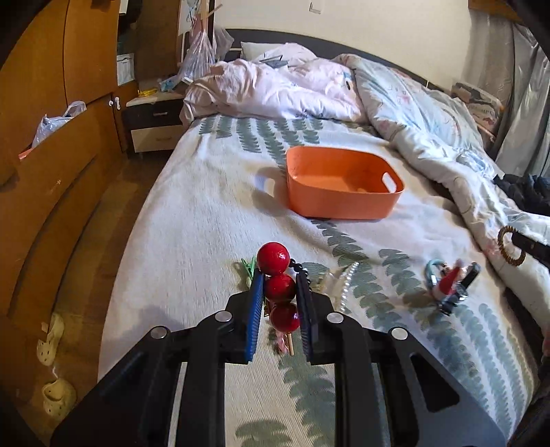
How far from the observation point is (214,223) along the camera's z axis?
0.29 meters

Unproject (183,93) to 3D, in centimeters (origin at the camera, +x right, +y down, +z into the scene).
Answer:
(-51.4, -71.9, 93.0)

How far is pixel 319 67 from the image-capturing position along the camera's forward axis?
2.445 feet

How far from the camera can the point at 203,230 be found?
11.04 inches

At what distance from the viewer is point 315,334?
0.224 feet

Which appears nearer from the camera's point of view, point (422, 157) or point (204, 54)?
point (422, 157)

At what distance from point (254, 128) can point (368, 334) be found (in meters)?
0.61

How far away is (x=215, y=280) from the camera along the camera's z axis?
22.8 cm

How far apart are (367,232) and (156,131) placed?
1306mm

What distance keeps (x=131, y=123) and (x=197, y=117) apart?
73.3cm

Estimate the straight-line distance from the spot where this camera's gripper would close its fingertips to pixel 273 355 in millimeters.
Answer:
107

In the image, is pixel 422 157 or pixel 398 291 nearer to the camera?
pixel 398 291

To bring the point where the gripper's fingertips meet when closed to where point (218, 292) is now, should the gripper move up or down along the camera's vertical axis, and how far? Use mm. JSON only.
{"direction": "down", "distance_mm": 40}

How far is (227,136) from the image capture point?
514mm

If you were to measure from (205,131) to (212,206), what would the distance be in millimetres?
383

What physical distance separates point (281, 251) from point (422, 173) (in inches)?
24.36

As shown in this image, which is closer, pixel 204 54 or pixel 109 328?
pixel 109 328

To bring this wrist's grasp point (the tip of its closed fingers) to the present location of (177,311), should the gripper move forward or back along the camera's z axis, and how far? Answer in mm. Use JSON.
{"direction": "forward", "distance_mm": 66}

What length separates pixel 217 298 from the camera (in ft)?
0.70

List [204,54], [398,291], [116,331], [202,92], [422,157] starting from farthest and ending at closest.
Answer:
1. [204,54]
2. [202,92]
3. [422,157]
4. [398,291]
5. [116,331]

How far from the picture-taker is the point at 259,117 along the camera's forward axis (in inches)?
25.54

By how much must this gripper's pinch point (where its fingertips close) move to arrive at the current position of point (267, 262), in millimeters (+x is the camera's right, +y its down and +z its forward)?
(-5, -15, -19)

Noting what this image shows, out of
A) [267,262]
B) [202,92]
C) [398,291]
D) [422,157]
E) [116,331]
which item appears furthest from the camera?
[202,92]

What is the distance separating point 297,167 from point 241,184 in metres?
0.12

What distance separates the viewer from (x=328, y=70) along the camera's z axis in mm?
755

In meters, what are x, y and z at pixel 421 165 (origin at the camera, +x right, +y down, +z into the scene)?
(0.431, -0.173, 0.506)

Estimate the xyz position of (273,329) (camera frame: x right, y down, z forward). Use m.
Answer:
(-0.003, 0.109, 0.200)
